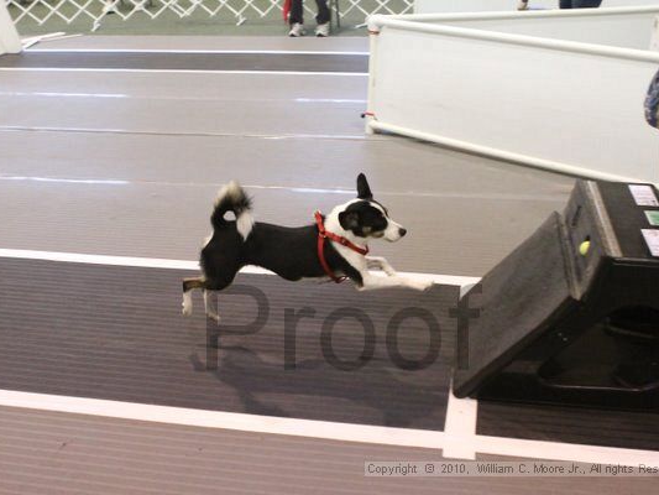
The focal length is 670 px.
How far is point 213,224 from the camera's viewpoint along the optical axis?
248 cm

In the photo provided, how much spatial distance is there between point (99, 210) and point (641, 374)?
295cm

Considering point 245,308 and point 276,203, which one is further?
point 276,203

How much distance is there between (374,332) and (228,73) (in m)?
4.80

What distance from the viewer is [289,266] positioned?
8.25ft

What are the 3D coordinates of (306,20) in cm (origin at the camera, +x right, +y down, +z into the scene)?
(-33, -321, 947)

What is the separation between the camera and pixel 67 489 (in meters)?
1.94

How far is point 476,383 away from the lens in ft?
7.21

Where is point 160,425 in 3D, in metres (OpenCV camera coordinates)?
(-0.55, 0.58, 2.19)

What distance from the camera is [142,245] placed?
342 centimetres

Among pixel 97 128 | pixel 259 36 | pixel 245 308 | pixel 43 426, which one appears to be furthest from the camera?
pixel 259 36

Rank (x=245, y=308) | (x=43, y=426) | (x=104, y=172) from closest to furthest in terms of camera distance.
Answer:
1. (x=43, y=426)
2. (x=245, y=308)
3. (x=104, y=172)

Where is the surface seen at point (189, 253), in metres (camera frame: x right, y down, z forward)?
(-0.69, 0.03, 3.33)

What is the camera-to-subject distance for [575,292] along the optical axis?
1.97 metres

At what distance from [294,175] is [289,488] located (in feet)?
8.73

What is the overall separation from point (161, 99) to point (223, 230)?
155 inches

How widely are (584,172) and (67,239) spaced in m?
2.99

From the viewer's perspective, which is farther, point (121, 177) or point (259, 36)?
point (259, 36)

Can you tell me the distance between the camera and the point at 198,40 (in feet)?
27.8

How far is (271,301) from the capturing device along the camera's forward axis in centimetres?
287

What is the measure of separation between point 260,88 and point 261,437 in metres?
4.65

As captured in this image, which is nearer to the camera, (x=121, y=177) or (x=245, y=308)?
(x=245, y=308)

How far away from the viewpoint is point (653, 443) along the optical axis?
2.03 m
